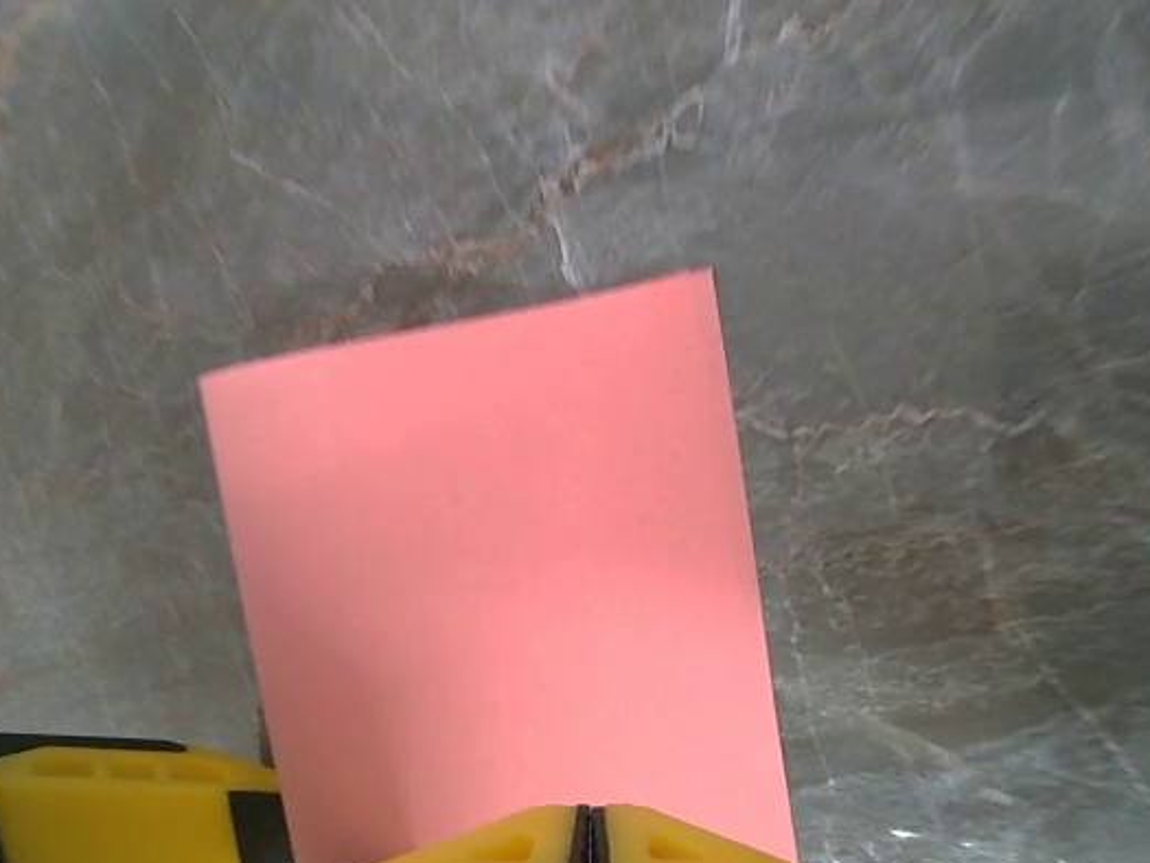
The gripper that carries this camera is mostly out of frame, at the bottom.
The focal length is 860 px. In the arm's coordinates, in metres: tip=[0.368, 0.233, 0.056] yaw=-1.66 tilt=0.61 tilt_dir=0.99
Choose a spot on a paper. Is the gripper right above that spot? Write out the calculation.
Paper: at (489, 531)
Spot straight below the gripper: (727, 720)
Offset right in the image ≈ -0.039 m
Offset up in the image ≈ 0.026 m
Image right, in the arm's axes = (cos(yaw), sin(yaw)) = (cos(-1.66), sin(-1.66)) = (-0.089, -0.996)
Image up, in the arm's axes = (-sin(yaw), cos(yaw)) = (0.996, -0.089)
Move = offset right · image right + offset up · image up = -0.039 · (-0.089, -0.996) + 0.026 · (0.996, -0.089) = (0.029, 0.037) m
New position = tip + move = (0.368, 0.233) + (0.029, 0.037) = (0.397, 0.270) m
Length of the move = √(0.029² + 0.037²) = 0.047 m
Lined up (within 0.02 m)? 0.047 ≥ 0.02, so no
